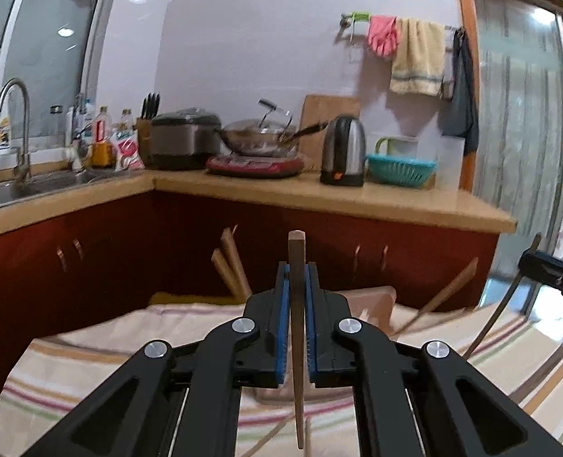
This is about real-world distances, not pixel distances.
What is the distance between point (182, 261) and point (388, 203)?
2.270 ft

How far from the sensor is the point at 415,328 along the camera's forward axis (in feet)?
1.601

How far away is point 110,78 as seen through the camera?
109.5 cm

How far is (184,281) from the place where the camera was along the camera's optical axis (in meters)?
0.962

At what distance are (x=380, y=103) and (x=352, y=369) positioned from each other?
125.2 cm

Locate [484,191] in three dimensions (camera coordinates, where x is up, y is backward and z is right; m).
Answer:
(0.177, -1.241, 1.113)

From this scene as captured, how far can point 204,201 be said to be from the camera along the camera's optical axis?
32.98 inches

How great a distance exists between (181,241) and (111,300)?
0.317 metres

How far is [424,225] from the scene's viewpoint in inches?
25.57

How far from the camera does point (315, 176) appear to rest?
1036 millimetres

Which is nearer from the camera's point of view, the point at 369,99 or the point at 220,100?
the point at 369,99

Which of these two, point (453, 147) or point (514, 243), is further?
point (514, 243)

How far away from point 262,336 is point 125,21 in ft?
5.557

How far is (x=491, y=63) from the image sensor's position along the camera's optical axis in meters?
1.026

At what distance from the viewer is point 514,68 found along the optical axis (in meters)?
0.977

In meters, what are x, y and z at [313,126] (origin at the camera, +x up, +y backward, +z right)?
(0.313, -0.819, 0.096)

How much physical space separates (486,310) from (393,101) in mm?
947

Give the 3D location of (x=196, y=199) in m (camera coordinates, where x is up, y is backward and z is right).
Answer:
(0.086, -0.846, -0.265)

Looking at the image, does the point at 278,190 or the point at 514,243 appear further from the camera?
the point at 514,243

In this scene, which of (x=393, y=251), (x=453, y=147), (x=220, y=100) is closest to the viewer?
(x=393, y=251)

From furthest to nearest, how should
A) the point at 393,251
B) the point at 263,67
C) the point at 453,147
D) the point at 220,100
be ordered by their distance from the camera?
the point at 220,100, the point at 263,67, the point at 453,147, the point at 393,251

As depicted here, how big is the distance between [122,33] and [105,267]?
122.8 cm

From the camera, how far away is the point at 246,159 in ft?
3.036
